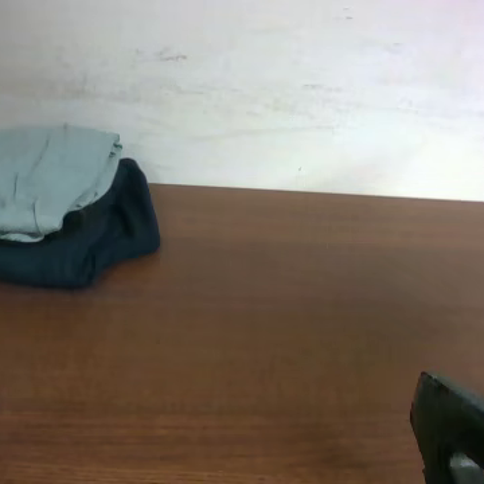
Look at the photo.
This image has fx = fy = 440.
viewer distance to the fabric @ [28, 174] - 430 mm
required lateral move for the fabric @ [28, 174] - left
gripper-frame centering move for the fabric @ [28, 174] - 174 mm left, 56 mm down
